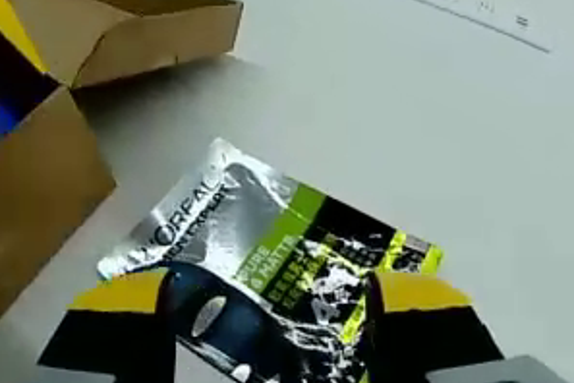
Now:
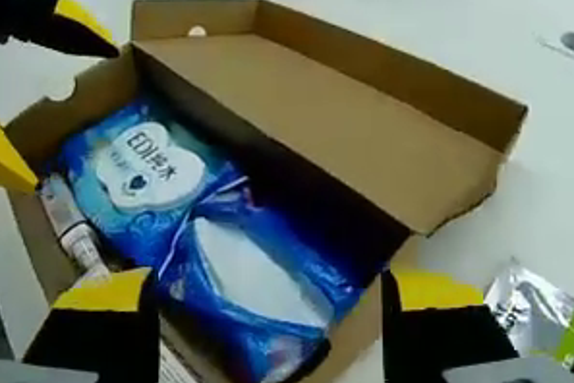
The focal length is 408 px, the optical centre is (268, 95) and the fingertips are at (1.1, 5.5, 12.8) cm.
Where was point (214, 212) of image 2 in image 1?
out of view
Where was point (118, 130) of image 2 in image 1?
out of view
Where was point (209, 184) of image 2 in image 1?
out of view
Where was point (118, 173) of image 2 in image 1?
out of view
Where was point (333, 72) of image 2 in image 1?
[89, 0]
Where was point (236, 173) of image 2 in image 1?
out of view
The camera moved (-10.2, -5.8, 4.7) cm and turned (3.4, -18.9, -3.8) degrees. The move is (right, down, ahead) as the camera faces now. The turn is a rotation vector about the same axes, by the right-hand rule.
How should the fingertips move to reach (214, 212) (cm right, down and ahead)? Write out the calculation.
Match in image 1: out of view, so can't triangulate
Depth by eye ~ 24.4 cm
Right of the camera ~ -3.4 cm
Down from the camera ~ 7.3 cm
From the fingertips = (right, down, depth) - fingertips = (-3.4, 7.3, 24.4) - (1.1, 5.5, 12.8) = (-4.5, 1.8, 11.6) cm
Would closing now pinch that exact spot? no
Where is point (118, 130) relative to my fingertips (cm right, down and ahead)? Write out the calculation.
Match in image 1: out of view, so can't triangulate
Depth by eye ~ 34.9 cm
Right of the camera ~ -13.5 cm
Down from the camera ~ 3.2 cm
From the fingertips = (right, down, depth) - fingertips = (-13.5, 3.2, 34.9) - (1.1, 5.5, 12.8) = (-14.6, -2.3, 22.1) cm
Would closing now pinch that exact spot? no
